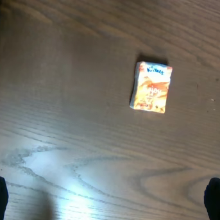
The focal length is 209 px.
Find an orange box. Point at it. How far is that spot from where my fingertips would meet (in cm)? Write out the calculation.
Where the fingertips would meet: pixel (102, 189), depth ≈ 9.5 cm
Orange box: pixel (153, 86), depth ≈ 31.2 cm
Forward = object depth - fingertip depth = 31.2 - 9.5 = 21.7 cm
Right of the fingertips ≈ 7.3 cm
Down from the fingertips ≈ -7.7 cm
Distance = sqrt(forward^2 + right^2 + down^2) = sqrt(21.7^2 + 7.3^2 + (-7.7)^2) = 24.2 cm
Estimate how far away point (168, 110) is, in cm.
35.3
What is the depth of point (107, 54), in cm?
32.5
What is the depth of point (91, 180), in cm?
34.6
